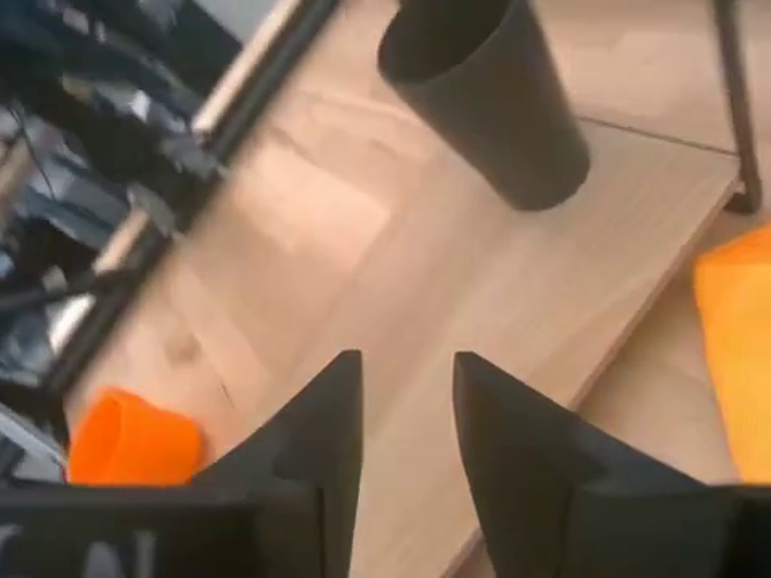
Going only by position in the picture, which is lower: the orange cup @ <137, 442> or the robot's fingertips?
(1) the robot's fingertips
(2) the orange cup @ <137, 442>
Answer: (2)
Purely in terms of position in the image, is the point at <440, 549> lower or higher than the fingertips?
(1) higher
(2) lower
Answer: (2)
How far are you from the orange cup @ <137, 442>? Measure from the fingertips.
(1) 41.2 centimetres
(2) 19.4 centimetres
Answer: (1)
